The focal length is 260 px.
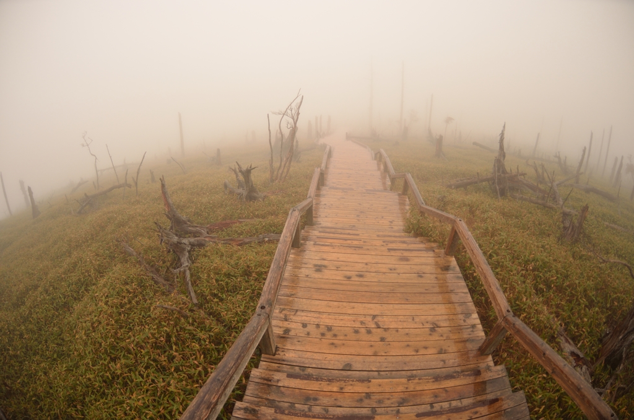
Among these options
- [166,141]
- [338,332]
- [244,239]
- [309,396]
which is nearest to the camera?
[309,396]

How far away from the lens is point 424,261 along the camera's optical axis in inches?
213

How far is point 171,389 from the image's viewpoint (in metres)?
3.69

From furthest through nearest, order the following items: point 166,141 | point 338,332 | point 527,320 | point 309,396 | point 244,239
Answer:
point 166,141, point 244,239, point 527,320, point 338,332, point 309,396

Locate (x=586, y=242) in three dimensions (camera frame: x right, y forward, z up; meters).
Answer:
(7.89, 7.69, -0.95)

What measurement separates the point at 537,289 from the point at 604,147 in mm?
89676

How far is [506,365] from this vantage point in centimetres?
395

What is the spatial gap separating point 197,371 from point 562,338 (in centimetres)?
598

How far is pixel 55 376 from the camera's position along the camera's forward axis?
15.5 feet

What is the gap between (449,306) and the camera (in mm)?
4324

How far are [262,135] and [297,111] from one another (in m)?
34.5

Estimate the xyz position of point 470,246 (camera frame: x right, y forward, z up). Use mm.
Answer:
(2591, 4418, -620)

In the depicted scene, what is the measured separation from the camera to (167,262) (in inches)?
268

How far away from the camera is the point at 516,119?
7581 centimetres

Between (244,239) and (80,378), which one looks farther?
(244,239)

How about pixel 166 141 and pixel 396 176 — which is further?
pixel 166 141

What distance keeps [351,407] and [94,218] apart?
13.0 m

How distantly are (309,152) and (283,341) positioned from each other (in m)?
22.5

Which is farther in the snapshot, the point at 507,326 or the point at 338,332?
the point at 338,332

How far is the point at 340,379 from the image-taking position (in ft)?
10.4

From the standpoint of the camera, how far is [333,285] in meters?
4.65

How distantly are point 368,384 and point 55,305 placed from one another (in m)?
7.84

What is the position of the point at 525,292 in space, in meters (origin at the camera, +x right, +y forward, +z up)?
(4.09, 5.14, -1.61)
